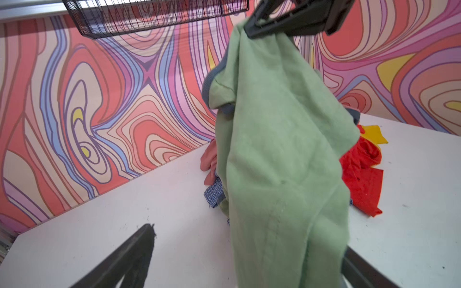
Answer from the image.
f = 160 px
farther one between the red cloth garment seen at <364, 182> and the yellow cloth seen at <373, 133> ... the yellow cloth
